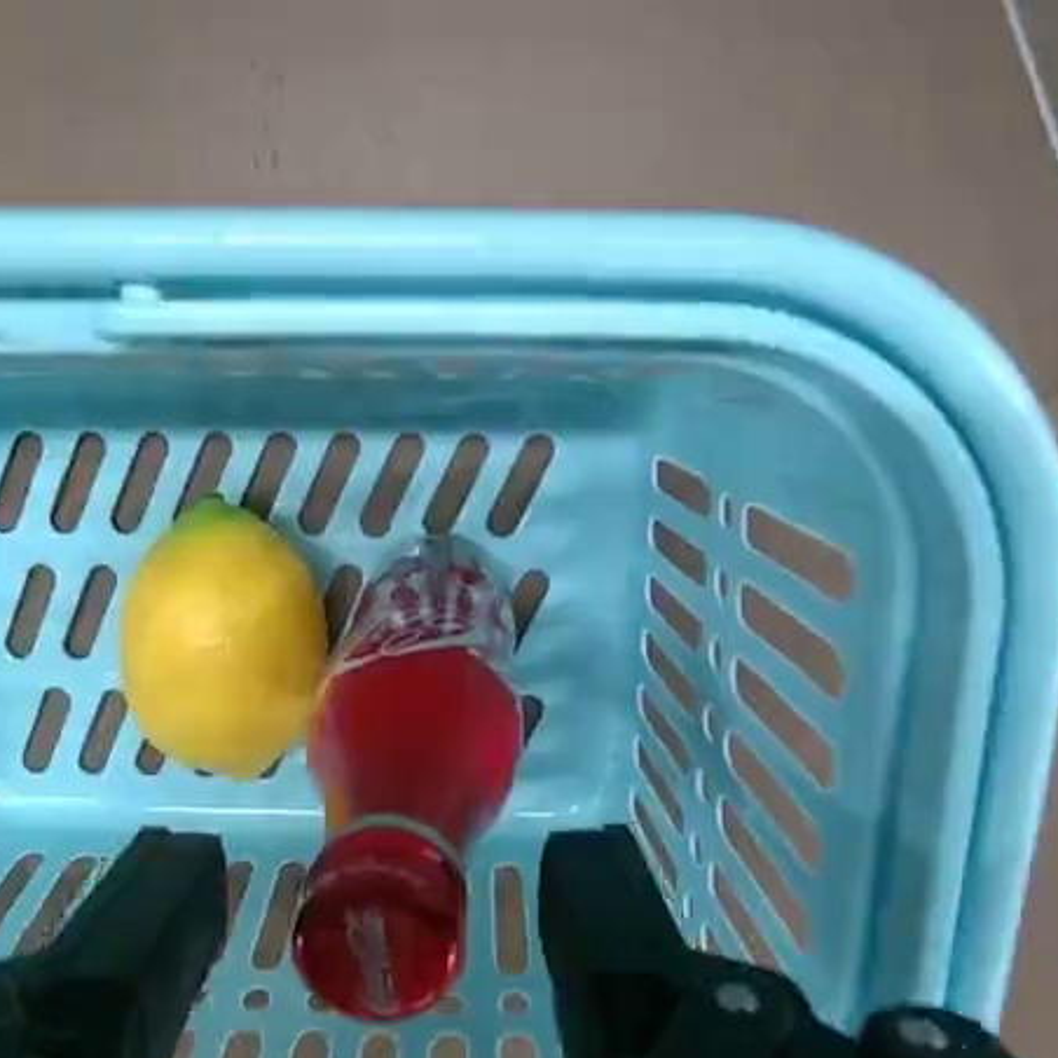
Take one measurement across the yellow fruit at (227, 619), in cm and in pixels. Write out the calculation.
Real span ≈ 8.2 cm
Opposite edges: (195, 768), (250, 514)
Span in pixels = √((250 − 195)² + (768 − 514)²) = 260 px
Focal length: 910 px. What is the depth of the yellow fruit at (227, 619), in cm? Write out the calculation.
Distance from the camera = focal length × real span ÷ span in pixels = 910 × 8.2 ÷ 260 = 28.7 cm
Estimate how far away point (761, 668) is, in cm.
21.0
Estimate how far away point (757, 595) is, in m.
0.212
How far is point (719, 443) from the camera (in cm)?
22.3
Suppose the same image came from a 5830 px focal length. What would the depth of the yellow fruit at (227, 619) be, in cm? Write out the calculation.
Distance from the camera = focal length × real span ÷ span in pixels = 5830 × 8.2 ÷ 260 = 183.9 cm
